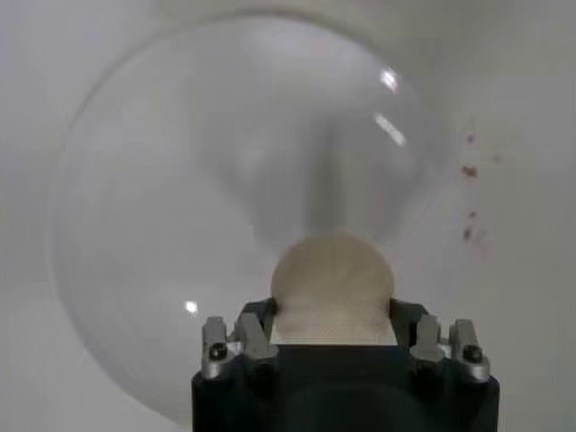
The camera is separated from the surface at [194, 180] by 304 mm.
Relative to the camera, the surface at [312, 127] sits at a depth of 316 mm.
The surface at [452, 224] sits 326 mm from the camera.
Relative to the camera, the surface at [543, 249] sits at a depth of 359 mm.
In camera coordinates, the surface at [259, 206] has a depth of 311 mm.
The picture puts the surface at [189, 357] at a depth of 306 mm.
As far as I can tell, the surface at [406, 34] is 336 mm from the camera.
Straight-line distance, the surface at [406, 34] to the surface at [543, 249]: 242 mm.
